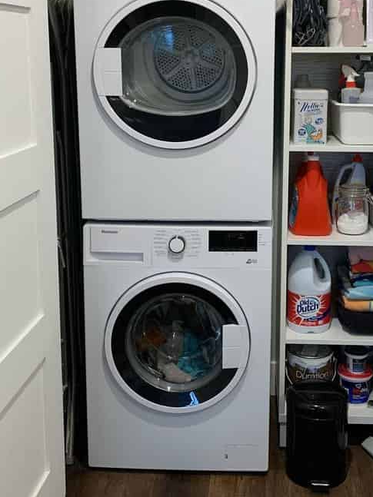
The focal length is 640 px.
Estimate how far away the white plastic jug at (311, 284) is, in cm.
223.8
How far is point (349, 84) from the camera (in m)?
2.170
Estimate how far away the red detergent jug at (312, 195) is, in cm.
219.3
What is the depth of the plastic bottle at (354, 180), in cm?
229.5
